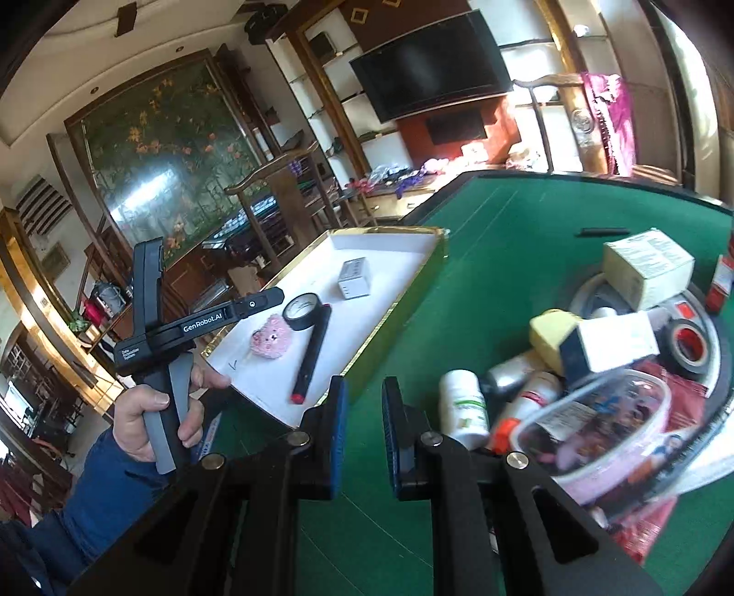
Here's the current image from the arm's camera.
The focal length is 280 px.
The spot at pixel (x=254, y=441) sits 26.8 centimetres from the camera.
The straight-line distance between the spot at pixel (x=213, y=135) and the spot at pixel (x=398, y=96) is 202.2 centimetres.
The offset in depth of the spot at pixel (x=256, y=146) relative to the spot at pixel (x=375, y=300) is 236.9 centimetres.
From the lens, the spot at pixel (x=497, y=379) is about 19.7 centimetres away.
Of the spot at pixel (x=589, y=386) and the spot at pixel (x=398, y=96), the one in front from the camera's view is the spot at pixel (x=589, y=386).
